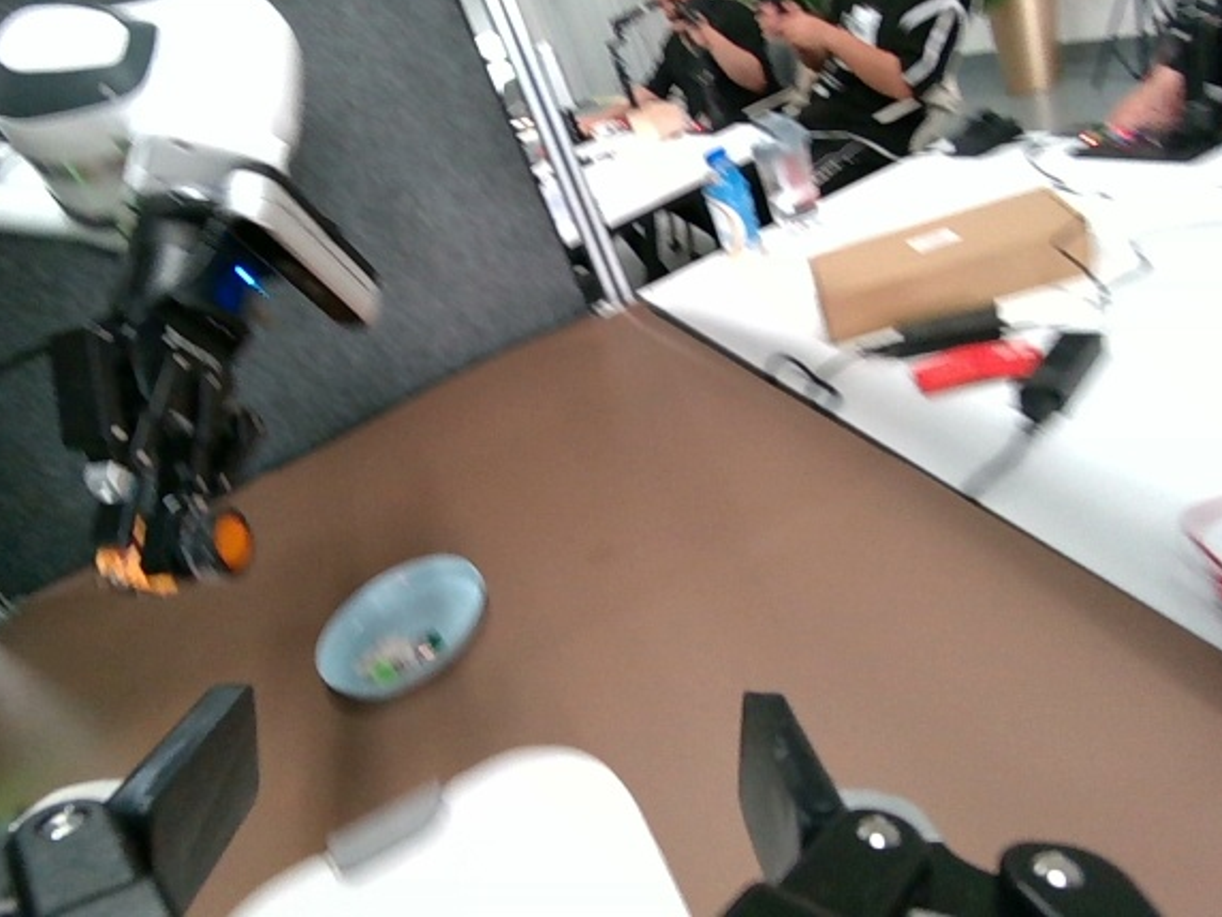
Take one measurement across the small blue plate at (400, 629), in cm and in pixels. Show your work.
Physical size ~ 18.2 cm
Edges: (325, 679), (480, 575)
Apparent size = sqrt((480 - 325)**2 + (679 - 575)**2) = 187 px
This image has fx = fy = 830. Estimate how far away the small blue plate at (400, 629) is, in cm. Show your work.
Distance = focal length * physical size / apparent size = 830 * 18.2 / 187 = 80.8 cm
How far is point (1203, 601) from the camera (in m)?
0.54
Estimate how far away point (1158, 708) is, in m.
0.49
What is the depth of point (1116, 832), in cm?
43.9
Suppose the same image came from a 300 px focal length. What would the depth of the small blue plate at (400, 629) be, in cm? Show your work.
Distance = focal length * physical size / apparent size = 300 * 18.2 / 187 = 29.2 cm
